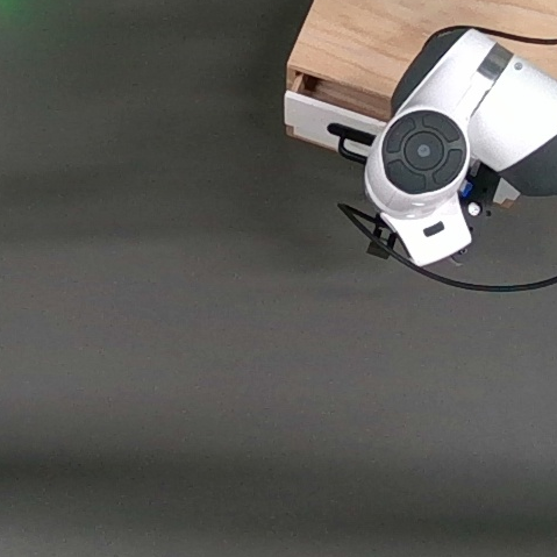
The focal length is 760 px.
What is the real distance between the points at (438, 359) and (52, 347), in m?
0.53
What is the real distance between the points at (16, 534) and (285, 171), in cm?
61.7
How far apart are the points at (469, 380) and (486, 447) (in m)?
0.09
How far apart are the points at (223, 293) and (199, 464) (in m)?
0.23
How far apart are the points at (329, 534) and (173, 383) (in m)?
0.28
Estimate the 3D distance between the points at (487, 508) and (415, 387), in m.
0.17
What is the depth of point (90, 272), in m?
1.09
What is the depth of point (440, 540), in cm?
95.4
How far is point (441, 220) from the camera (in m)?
0.75
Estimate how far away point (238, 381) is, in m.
1.03
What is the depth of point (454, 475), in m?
0.98
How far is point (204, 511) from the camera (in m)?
0.98
